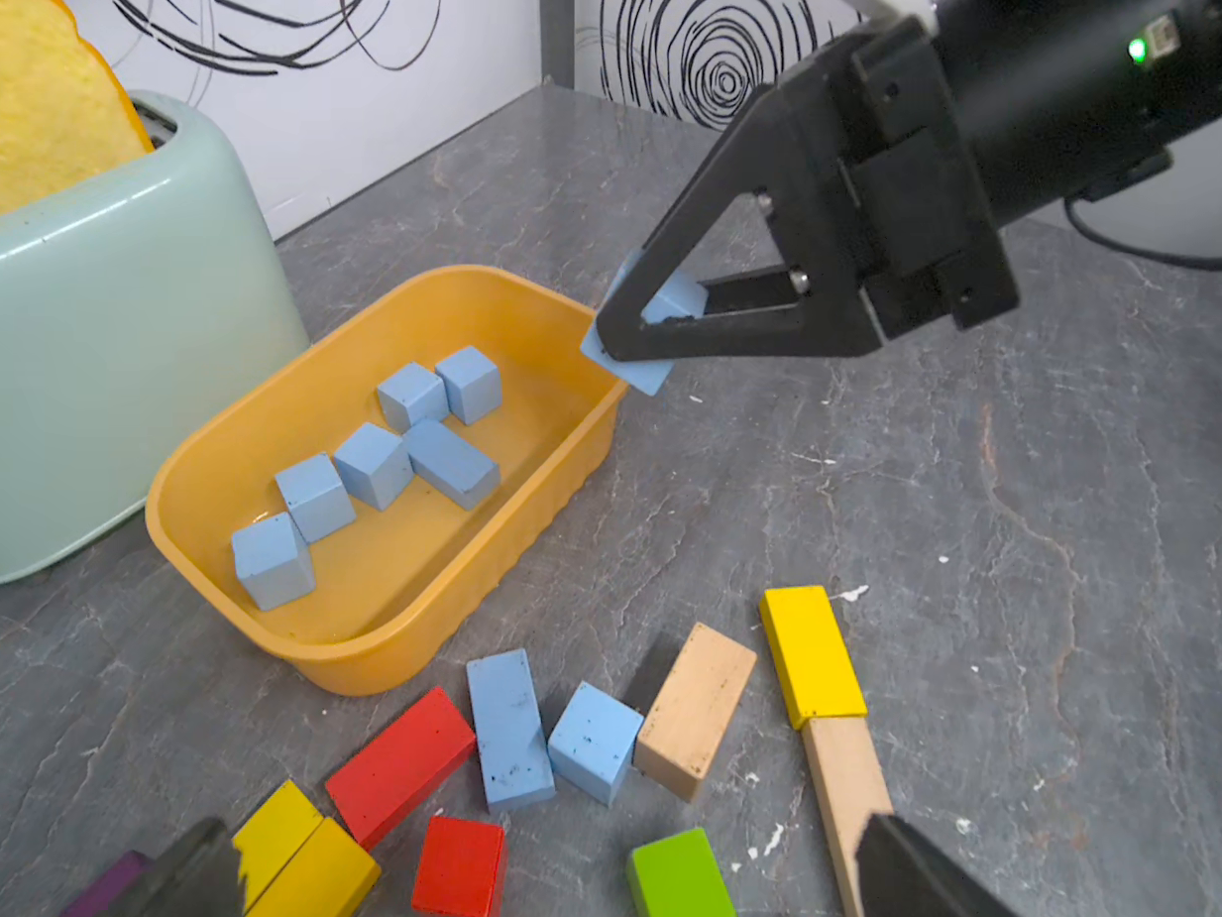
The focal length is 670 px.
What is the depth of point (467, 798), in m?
0.288
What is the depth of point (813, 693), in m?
0.295
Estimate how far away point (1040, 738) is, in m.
0.294
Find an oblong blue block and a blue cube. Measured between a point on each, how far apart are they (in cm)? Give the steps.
Oblong blue block: pixel (510, 731), depth ~ 29.0 cm
Blue cube: pixel (593, 743), depth ~ 27.1 cm
Difference across the image ~ 3.5 cm
Depth difference = 29.0 - 27.1 = 1.9 cm
Straight-line distance = sqrt(difference across the image**2 + depth difference**2) = sqrt(3.5**2 + 1.9**2) = 4.0 cm
